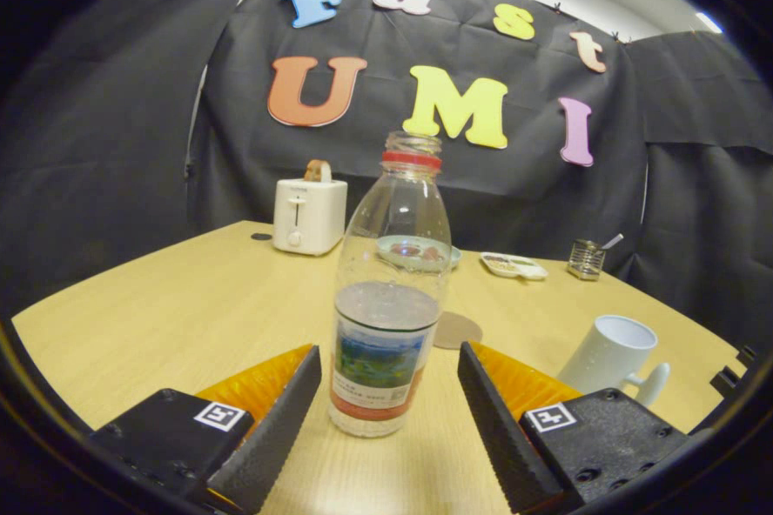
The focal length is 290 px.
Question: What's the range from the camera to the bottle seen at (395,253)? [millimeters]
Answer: About 129 millimeters.

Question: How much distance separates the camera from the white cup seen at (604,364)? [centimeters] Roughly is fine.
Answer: About 16 centimeters.

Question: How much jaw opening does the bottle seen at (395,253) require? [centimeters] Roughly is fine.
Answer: About 5 centimeters.

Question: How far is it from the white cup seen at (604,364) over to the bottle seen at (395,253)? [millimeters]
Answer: About 206 millimeters.

